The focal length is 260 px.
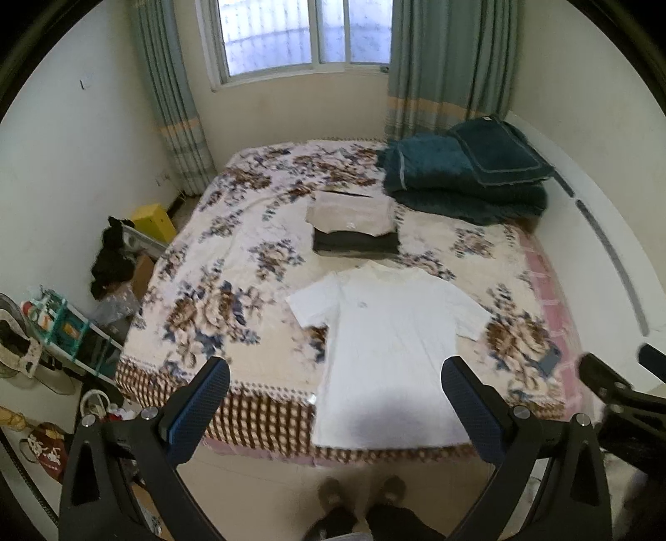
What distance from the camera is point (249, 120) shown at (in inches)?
67.65

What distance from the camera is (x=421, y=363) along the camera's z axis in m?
0.707

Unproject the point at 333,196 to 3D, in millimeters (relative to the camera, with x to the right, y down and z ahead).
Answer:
(-3, -315, 910)

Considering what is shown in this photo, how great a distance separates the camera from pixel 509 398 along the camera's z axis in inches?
23.98

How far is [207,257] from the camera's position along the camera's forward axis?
1016 millimetres

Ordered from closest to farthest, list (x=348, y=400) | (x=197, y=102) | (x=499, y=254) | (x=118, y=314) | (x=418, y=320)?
(x=348, y=400) < (x=418, y=320) < (x=499, y=254) < (x=118, y=314) < (x=197, y=102)

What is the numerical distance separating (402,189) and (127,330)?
5.927 feet

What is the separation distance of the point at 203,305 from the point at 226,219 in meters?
0.498

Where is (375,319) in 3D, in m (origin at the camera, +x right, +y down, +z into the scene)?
(0.133, 0.121, 0.805)

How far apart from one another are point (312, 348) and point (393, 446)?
0.380 m

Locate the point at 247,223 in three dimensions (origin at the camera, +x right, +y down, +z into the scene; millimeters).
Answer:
(-401, -269, 1122)

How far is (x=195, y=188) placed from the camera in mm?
2115

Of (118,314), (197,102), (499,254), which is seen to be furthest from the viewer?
(197,102)

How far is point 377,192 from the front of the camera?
3.939ft

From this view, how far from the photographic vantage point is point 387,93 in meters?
1.450

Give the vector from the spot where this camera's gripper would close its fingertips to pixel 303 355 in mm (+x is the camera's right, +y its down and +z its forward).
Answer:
(-91, 189, 616)

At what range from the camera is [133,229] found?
1301 millimetres

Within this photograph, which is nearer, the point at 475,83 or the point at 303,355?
the point at 303,355

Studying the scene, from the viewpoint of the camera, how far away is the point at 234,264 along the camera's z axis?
97.6 centimetres

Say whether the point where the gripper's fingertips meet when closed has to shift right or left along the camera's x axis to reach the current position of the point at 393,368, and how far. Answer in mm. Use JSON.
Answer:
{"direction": "right", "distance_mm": 174}

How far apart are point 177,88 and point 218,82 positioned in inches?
13.92

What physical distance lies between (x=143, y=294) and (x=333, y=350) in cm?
145.4

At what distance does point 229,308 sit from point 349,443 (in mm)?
598

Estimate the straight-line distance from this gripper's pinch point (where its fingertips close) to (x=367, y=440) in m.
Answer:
0.610

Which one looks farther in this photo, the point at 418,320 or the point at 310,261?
the point at 310,261

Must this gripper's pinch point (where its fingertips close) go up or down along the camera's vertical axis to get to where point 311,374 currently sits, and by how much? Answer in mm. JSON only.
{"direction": "down", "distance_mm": 237}
